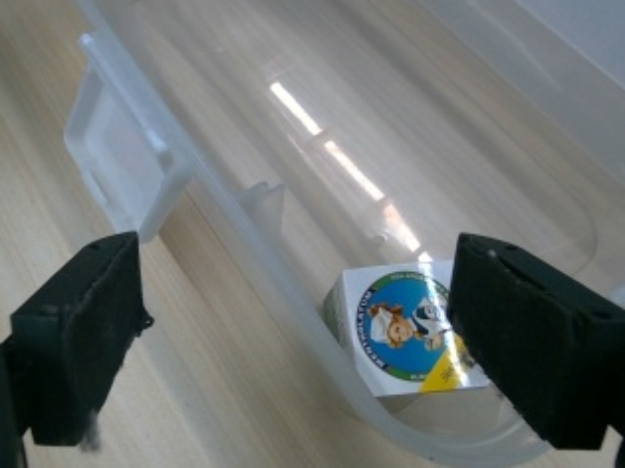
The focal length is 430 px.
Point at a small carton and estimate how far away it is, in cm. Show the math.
Pixel: (385, 318)
Edge pixels: (397, 266), (411, 392)
Size in pixels = sqrt((411 - 397)**2 + (392 - 266)**2) = 127 px
Actual size ~ 4.3 cm
Depth = focal length * actual size / size in pixels = 430 * 4.3 / 127 = 14.6 cm
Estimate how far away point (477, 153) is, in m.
0.252
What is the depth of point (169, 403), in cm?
20.6
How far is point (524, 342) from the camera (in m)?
0.075
